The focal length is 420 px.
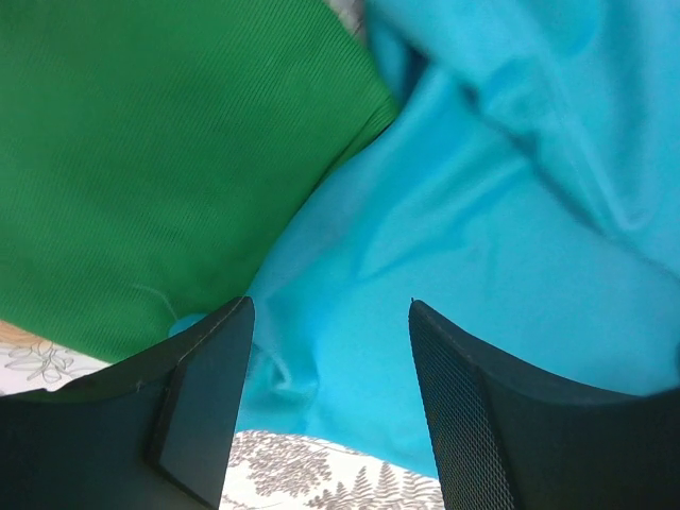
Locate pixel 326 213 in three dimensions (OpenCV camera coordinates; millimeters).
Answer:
(-2, -21, 188)

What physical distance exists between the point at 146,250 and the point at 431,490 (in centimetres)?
28.4

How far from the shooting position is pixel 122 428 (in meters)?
0.060

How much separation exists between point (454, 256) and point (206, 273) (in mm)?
135

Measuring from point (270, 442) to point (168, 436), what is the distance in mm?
214

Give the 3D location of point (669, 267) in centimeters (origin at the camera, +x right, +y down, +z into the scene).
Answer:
(20.9, 0.5, 25.4)

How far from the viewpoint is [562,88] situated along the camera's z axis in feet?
0.598

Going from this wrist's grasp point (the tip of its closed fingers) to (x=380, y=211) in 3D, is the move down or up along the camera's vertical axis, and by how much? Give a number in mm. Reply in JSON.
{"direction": "up", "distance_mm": 40}

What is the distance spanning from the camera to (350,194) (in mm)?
186

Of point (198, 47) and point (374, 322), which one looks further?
point (374, 322)

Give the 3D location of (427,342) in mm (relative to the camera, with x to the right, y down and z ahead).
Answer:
(27, 24, 119)

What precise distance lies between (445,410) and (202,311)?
0.453 ft

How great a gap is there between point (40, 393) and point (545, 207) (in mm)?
241

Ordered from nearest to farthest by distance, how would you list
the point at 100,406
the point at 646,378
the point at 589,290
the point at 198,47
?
1. the point at 100,406
2. the point at 198,47
3. the point at 589,290
4. the point at 646,378

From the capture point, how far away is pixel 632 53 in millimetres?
201

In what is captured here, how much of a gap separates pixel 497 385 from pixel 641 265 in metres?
0.251

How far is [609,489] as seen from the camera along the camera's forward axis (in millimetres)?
47

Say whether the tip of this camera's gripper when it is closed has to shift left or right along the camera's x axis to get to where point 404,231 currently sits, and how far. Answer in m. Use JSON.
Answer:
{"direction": "right", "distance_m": 0.039}

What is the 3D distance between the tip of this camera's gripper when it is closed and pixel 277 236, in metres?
0.059

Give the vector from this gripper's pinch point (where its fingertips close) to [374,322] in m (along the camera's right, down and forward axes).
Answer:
(0.027, 0.019, 0.096)

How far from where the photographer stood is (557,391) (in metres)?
0.069

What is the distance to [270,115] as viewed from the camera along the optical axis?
168mm

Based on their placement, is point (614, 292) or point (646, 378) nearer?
point (614, 292)

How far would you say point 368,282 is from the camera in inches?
9.03

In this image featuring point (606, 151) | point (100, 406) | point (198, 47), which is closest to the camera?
point (100, 406)

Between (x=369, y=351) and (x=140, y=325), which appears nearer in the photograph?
(x=140, y=325)

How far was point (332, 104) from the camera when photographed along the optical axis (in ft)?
0.552
